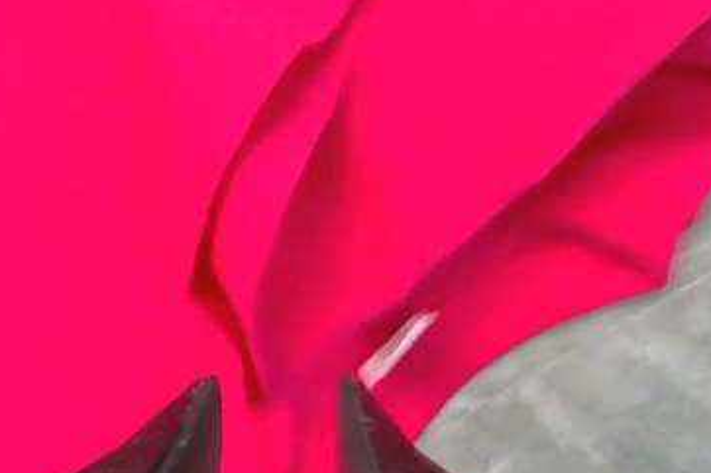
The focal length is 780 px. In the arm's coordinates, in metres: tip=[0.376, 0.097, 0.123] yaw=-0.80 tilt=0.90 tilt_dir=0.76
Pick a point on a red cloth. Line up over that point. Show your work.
Red cloth: at (50, 130)
Where the gripper would land: (286, 365)
Error right in the picture: about -0.080 m
Error up in the picture: about 0.077 m
Picture right, in the arm's axes = (cos(yaw), sin(yaw)) = (cos(-0.80), sin(-0.80)) = (0.697, -0.717)
Picture up, in the arm's axes = (-sin(yaw), cos(yaw)) = (0.717, 0.697)
Move = error right * picture right + error up * picture up = -0.080 * (0.697, -0.717) + 0.077 * (0.717, 0.697) = (-0.001, 0.111) m
Goal = tip + move = (0.376, 0.097) + (-0.001, 0.111) = (0.375, 0.208) m
Distance to move = sqrt((-0.001)^2 + 0.111^2) = 0.111 m
Lined up already (within 0.02 m)? 0.111 >= 0.02, so no
